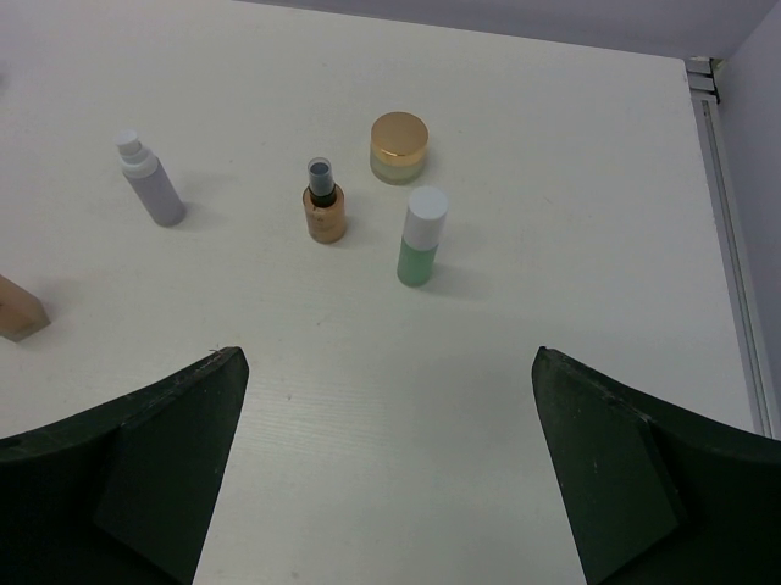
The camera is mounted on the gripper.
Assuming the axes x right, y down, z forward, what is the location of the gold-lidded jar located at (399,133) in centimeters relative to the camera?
(1.3, -15.0, 45.9)
